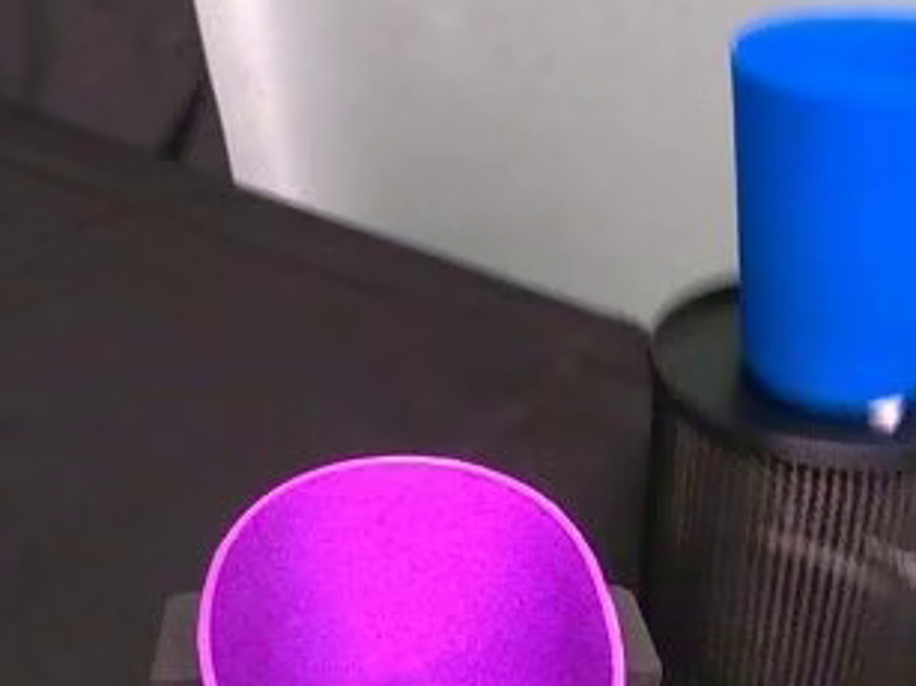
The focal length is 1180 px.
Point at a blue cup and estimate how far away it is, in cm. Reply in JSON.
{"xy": [875, 114], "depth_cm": 23.6}
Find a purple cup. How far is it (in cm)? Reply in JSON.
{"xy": [407, 627], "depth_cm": 17.2}
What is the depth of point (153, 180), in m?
0.672
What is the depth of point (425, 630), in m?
0.172
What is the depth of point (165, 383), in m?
0.488
